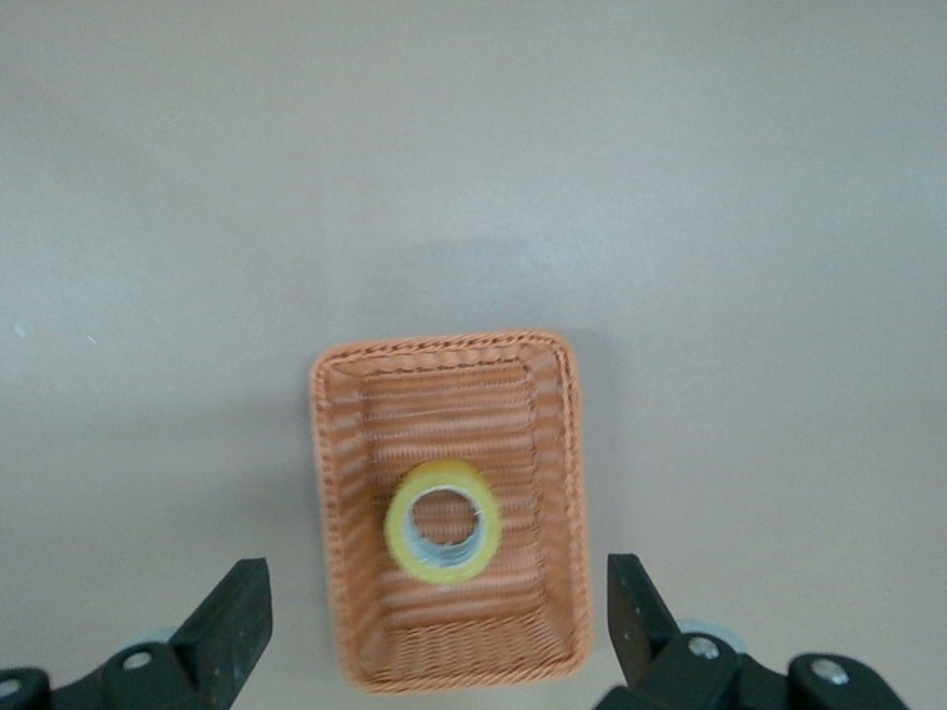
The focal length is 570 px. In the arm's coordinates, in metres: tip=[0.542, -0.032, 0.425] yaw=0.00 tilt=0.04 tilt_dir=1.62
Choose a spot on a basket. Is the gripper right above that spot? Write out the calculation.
Basket: at (489, 400)
Going straight down, the gripper lands at: (463, 385)
Offset right in the image ≈ 0.026 m
Offset up in the image ≈ -0.016 m
Image right, in the arm's axes = (cos(yaw), sin(yaw)) = (cos(0.00), sin(0.00)) = (1.000, 0.000)
Image up, in the arm's axes = (-sin(yaw), cos(yaw)) = (0.000, 1.000)
Move = offset right × image right + offset up × image up = 0.026 × (1.000, 0.000) + (-0.016) × (0.000, 1.000) = (0.026, -0.016) m
Target = tip + move = (0.542, -0.032) + (0.026, -0.016) = (0.568, -0.048) m
Length of the move = √(0.026² + (-0.016)²) = 0.031 m
Lined up (within 0.02 m)? 0.031 ≥ 0.02, so no
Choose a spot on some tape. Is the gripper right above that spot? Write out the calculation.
Tape: at (429, 561)
Going straight down, the gripper lands at: (463, 385)
Offset right in the image ≈ -0.037 m
Offset up in the image ≈ -0.173 m
Image right, in the arm's axes = (cos(yaw), sin(yaw)) = (cos(0.00), sin(0.00)) = (1.000, 0.000)
Image up, in the arm's axes = (-sin(yaw), cos(yaw)) = (0.000, 1.000)
Move = offset right × image right + offset up × image up = -0.037 × (1.000, 0.000) + (-0.173) × (0.000, 1.000) = (-0.037, -0.173) m
Target = tip + move = (0.542, -0.032) + (-0.037, -0.173) = (0.505, -0.205) m
Length of the move = √((-0.037)² + (-0.173)²) = 0.177 m
Lined up (within 0.02 m)? 0.177 ≥ 0.02, so no
